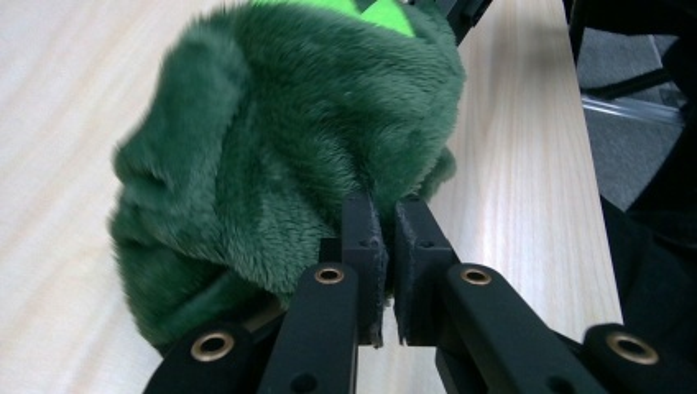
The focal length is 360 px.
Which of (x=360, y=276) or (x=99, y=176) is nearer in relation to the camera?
(x=360, y=276)

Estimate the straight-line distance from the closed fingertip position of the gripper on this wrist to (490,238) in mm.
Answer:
96

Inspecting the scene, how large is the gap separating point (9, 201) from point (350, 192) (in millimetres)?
187

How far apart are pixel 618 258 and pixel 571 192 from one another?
0.115 m

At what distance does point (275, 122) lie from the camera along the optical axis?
0.295 feet

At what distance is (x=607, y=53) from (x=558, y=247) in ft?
5.350

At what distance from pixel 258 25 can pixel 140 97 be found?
172 millimetres

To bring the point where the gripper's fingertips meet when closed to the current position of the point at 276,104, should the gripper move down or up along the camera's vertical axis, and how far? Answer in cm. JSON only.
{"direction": "up", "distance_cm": 3.1}

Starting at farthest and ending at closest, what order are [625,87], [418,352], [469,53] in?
[625,87], [469,53], [418,352]

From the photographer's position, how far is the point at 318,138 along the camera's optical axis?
0.091 metres

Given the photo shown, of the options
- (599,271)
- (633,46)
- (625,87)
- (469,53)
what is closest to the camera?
(599,271)

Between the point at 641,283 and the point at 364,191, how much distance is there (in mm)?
276

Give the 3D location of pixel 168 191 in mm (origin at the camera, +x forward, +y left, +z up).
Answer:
(88, 45, 2)

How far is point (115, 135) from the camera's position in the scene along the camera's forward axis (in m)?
0.202

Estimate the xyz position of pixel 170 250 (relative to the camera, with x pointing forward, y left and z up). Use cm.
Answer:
(10.0, 5.0, -1.5)

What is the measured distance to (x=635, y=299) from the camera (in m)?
0.255

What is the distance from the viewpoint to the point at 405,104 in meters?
0.088

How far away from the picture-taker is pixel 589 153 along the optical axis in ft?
0.729

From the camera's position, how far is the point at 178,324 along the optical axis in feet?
0.328

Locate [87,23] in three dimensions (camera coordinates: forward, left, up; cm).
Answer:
(25.4, 18.7, 12.5)

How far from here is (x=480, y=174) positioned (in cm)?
20.6

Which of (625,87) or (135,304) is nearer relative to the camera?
(135,304)

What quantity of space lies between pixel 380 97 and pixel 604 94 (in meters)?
1.469

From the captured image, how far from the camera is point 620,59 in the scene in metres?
1.382

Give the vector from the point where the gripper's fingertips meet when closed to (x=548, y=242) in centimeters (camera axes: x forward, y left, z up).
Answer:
(7.2, -9.5, -1.6)

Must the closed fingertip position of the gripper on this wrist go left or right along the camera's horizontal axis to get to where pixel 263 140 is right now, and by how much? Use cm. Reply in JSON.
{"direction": "left", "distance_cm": 3.1}
